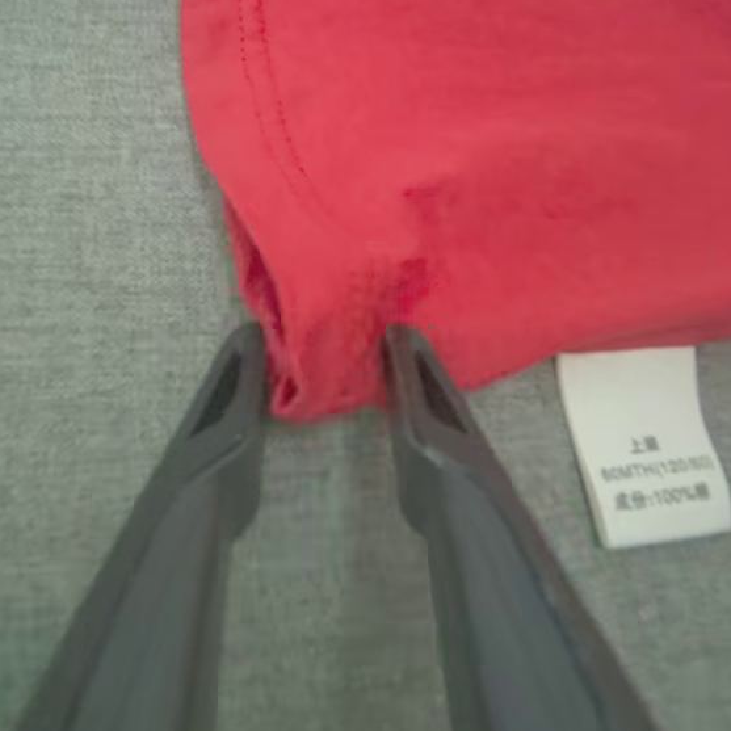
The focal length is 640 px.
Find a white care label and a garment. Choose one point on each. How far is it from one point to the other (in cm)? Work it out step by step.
White care label: pixel (660, 499), depth ~ 10.4 cm
Garment: pixel (648, 85), depth ~ 14.8 cm
Difference in the image plane ~ 8.8 cm
Depth difference = 14.8 - 10.4 = 4.4 cm
Total distance = sqrt(difference in the image plane**2 + depth difference**2) = sqrt(8.8**2 + 4.4**2) = 9.8 cm
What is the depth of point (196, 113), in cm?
12.2
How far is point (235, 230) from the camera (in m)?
0.112
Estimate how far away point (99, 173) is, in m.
0.113
